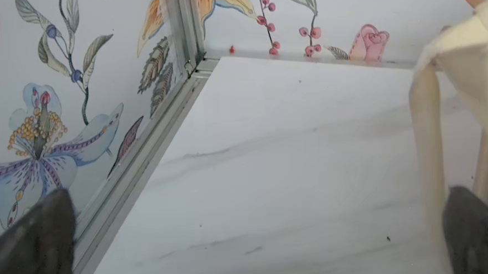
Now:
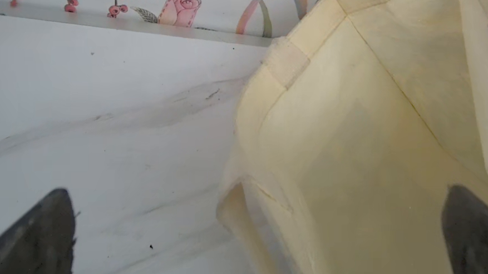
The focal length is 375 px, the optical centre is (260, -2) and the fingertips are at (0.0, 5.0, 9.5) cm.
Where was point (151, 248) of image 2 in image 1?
[389, 240]
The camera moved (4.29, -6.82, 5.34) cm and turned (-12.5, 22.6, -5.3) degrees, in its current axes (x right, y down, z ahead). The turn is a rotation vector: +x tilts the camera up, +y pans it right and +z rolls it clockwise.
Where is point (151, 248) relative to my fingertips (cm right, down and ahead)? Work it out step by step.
Same point in image 1: (389, 240)
Lens distortion: small
With the camera's turn undone = (389, 240) rotated by (12.5, -22.6, 5.3) degrees = (215, 132)
Parallax in y = 132 - 248 = -116 px
Pixels from centre = 132 - (-2) = 134 px
Depth = (focal length * move down - pixels from centre * move ahead) / parallax = (375 * (-6.82) - 134 * 5.34) / (-116) = (-2557.5 - 715.56) / (-116) = -3273.06 / (-116) = 28.2 cm
Right of the camera ≈ -8.3 cm
Down from the camera ≈ 17.6 cm
Offset = (right, down, depth) - fingertips = (-8.3, 17.6, 28.2) - (0.0, 5.0, 9.5) = (-8.3, 12.6, 18.7) cm
Between the fingers? no
